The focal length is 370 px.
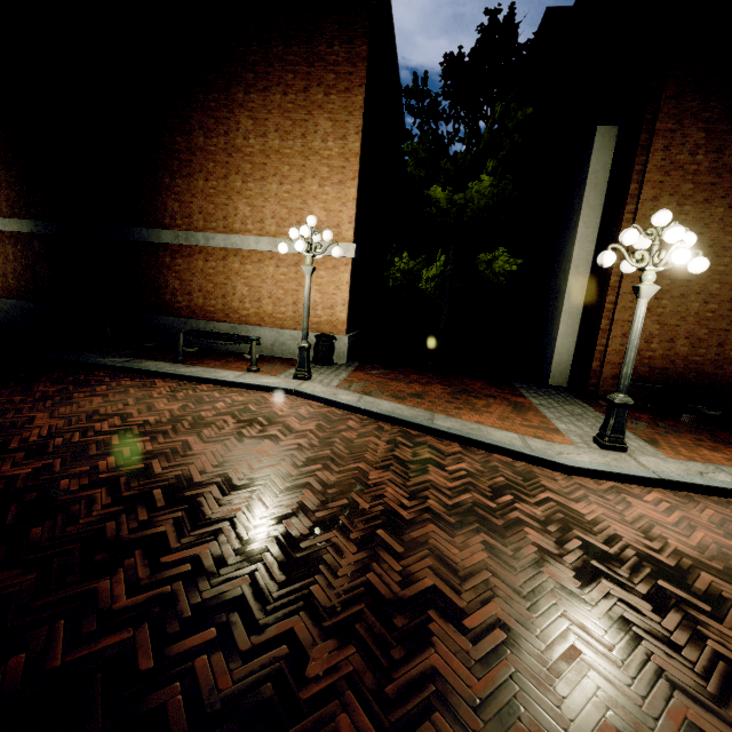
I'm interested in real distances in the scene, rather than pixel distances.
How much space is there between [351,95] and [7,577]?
11554 millimetres

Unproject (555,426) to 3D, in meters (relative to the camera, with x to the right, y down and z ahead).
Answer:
(3.62, 1.15, 6.99)

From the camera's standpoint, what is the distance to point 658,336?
31.9 ft

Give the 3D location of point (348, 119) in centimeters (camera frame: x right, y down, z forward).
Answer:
(-48, -669, 994)

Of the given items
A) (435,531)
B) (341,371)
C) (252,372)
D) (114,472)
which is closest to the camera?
(435,531)

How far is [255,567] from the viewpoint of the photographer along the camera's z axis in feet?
9.73

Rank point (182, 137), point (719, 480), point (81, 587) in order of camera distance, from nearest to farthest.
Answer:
1. point (81, 587)
2. point (719, 480)
3. point (182, 137)

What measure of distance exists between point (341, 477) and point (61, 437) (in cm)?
384

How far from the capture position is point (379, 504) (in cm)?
402

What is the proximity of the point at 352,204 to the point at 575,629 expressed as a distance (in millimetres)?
10186

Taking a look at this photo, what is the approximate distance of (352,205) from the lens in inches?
406

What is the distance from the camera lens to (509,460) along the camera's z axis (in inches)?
217

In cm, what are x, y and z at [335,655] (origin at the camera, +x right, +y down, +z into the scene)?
(-19, 183, 231)

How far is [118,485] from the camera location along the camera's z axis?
12.9 feet

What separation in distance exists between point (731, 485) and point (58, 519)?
7.92 metres

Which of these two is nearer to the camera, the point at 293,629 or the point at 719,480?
the point at 293,629

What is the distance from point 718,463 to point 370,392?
19.9ft

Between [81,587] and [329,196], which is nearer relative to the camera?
[81,587]

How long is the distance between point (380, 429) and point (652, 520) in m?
3.76

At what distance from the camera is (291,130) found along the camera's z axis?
1022 centimetres

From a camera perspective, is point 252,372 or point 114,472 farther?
point 252,372

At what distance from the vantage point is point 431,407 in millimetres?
7426

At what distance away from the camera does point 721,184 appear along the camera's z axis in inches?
351
